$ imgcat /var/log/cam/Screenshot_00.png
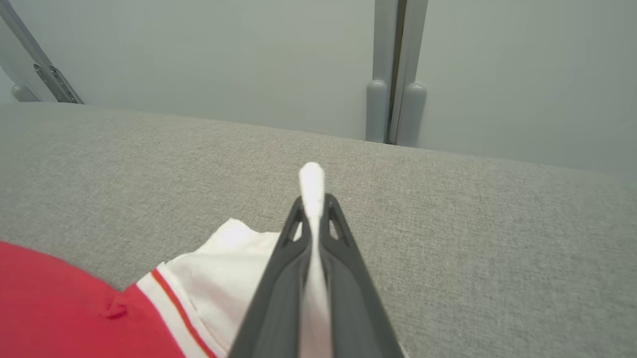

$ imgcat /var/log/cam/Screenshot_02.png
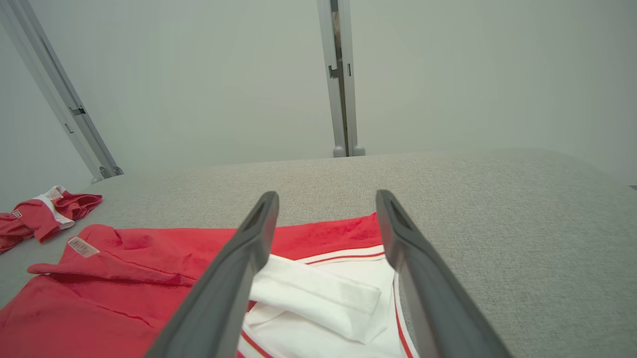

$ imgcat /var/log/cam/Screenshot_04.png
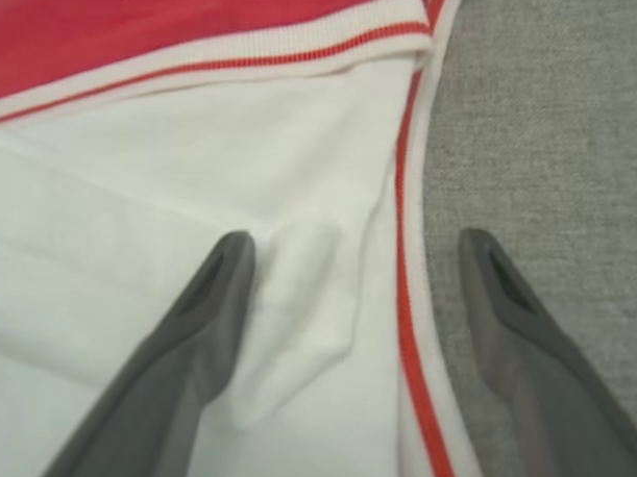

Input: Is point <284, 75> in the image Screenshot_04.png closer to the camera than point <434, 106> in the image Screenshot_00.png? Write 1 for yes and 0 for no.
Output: 1
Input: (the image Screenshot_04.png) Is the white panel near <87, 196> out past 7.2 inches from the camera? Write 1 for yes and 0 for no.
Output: 0
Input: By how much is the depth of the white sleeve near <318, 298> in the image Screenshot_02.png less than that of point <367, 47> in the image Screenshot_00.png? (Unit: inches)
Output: 13.2
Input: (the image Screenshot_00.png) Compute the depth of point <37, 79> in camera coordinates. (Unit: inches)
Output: 32.8
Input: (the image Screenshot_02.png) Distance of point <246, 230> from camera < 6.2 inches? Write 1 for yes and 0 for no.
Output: 1
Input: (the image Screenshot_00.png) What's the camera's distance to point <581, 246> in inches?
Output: 7.1
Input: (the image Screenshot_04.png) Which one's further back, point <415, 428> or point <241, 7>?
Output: point <241, 7>
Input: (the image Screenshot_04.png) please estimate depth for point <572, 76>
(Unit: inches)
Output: 4.6
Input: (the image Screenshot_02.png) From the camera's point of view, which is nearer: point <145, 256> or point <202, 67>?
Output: point <145, 256>
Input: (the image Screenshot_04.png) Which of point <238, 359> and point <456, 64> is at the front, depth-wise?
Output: point <238, 359>
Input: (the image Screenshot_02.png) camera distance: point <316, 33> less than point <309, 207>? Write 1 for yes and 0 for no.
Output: 0
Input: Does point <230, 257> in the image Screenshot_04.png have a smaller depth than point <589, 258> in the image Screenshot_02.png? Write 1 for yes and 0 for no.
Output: 1
